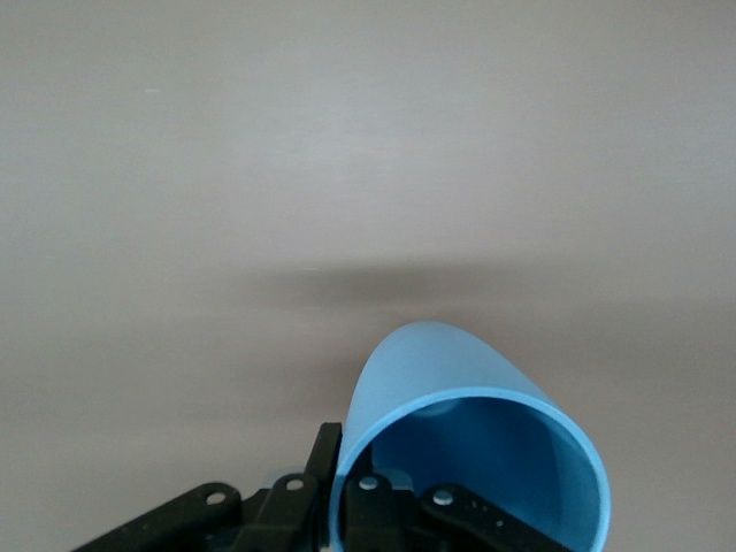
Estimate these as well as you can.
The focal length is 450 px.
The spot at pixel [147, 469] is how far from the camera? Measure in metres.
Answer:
~0.367 m
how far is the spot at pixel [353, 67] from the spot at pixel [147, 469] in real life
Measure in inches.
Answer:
~13.9 in
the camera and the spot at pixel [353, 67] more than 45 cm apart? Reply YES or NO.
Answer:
NO
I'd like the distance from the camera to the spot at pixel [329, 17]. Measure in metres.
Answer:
~0.295 m
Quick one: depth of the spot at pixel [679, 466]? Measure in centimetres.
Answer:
~36.4 cm
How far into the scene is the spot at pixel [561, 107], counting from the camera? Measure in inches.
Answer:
~12.1 in
